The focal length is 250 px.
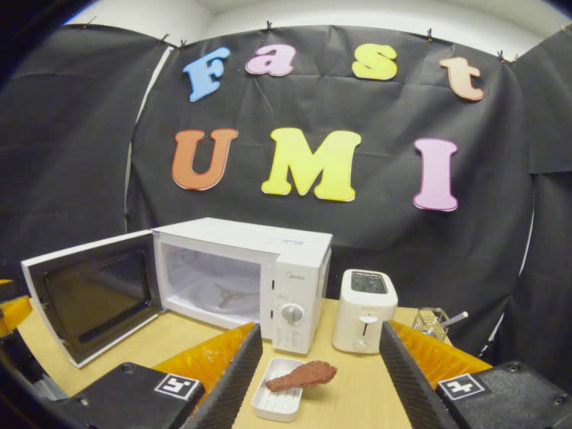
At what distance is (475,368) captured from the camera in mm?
58

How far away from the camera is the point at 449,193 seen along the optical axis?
0.714 meters

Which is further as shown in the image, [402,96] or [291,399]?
[402,96]

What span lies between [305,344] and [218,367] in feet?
1.380

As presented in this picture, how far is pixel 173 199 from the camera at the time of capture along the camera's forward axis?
38.04 inches

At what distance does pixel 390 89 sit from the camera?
0.792 m

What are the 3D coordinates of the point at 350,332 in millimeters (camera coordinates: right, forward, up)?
(134, 454, -290)

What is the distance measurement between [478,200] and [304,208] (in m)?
0.658

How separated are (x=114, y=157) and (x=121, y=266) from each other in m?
0.732

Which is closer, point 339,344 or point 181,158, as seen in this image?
point 339,344

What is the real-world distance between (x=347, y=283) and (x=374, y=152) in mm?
552

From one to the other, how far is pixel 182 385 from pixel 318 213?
0.842 metres

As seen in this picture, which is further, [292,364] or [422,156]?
[422,156]

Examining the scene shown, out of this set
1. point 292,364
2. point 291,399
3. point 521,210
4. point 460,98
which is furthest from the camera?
point 460,98

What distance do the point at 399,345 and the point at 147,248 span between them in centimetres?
57.1

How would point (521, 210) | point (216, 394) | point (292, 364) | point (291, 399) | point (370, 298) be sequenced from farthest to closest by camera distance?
point (521, 210) → point (370, 298) → point (292, 364) → point (291, 399) → point (216, 394)

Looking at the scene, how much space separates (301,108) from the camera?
91.7 centimetres

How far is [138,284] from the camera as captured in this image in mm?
490

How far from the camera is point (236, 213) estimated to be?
37.78 inches

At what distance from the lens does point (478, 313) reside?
0.643 m

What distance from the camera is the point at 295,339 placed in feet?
1.446

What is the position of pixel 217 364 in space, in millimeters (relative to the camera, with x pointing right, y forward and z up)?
(-34, 90, -78)

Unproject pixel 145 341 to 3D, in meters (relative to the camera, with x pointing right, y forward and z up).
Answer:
(-0.336, 0.417, -0.316)
